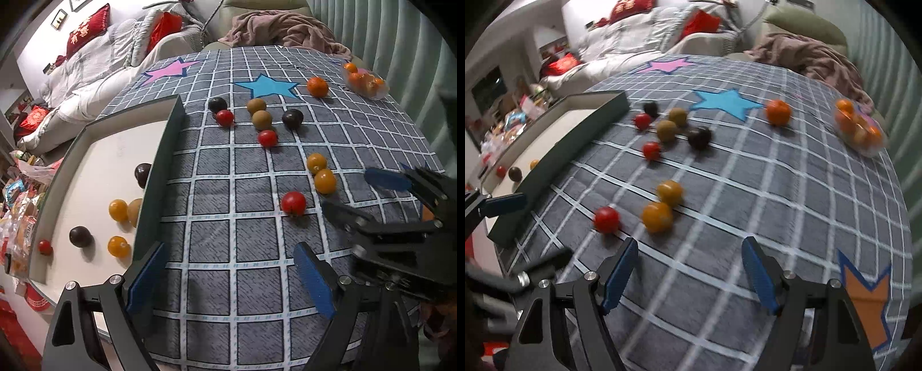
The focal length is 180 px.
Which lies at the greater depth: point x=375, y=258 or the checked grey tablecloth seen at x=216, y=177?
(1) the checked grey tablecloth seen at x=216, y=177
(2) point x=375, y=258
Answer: 1
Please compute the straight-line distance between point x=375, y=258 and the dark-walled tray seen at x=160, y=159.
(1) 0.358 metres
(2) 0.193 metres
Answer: 2
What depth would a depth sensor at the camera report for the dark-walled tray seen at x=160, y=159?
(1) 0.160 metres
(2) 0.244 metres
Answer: 1
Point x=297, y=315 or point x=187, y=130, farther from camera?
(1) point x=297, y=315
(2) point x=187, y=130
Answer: 2
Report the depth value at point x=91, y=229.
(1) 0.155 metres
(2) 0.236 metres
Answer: 1
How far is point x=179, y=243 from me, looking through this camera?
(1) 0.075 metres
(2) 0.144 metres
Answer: 2
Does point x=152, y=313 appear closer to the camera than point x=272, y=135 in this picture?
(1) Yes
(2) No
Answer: 1
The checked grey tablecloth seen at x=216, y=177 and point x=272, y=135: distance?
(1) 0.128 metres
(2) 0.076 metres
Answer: 2
